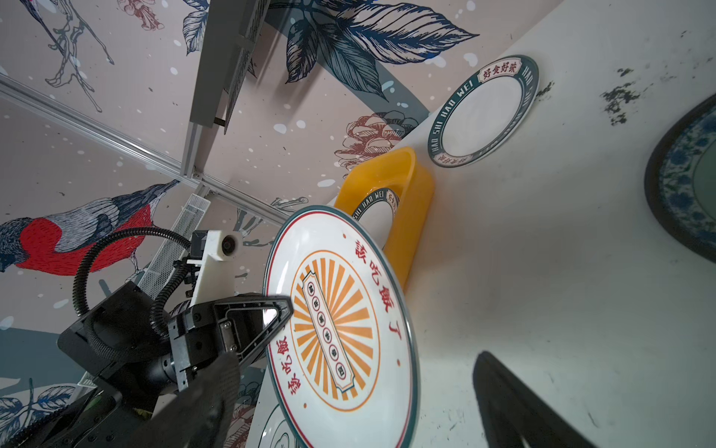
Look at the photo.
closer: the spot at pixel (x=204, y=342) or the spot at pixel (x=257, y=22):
the spot at pixel (x=204, y=342)
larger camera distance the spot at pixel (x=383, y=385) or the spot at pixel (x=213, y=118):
the spot at pixel (x=213, y=118)
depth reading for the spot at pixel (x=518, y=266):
26.7 cm
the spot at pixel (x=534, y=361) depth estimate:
22.5 cm
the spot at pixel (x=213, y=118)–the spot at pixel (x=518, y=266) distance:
50.9 cm
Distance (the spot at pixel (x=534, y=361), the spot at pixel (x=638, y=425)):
6.6 cm
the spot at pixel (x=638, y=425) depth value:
16.6 cm
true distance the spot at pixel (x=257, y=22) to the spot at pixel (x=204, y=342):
35.9 cm
